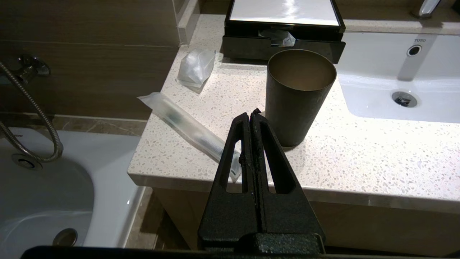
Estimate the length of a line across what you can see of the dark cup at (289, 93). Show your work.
True size ≈ 7.0 cm
Edge pixels: (266, 81), (319, 109)
Size in pixels = √((319 − 266)² + (109 − 81)²) = 60 px
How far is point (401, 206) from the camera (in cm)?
29.5
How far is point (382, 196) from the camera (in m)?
0.286
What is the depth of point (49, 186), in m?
0.788
